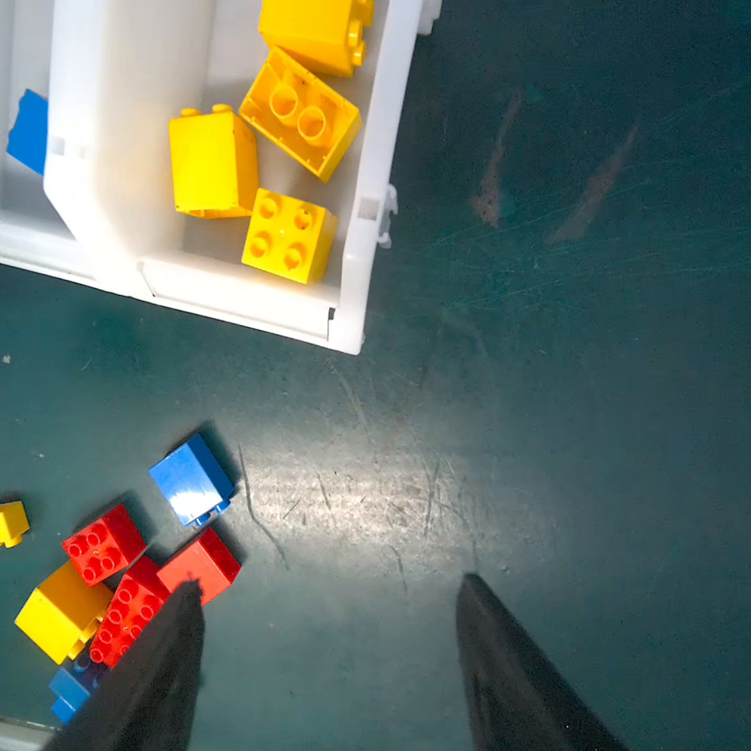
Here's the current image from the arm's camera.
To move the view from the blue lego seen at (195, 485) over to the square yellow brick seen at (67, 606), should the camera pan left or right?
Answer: Left.
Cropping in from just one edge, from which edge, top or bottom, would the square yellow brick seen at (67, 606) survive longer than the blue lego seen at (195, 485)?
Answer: Top.
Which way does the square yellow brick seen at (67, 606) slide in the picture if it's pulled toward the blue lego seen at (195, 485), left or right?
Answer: Right.
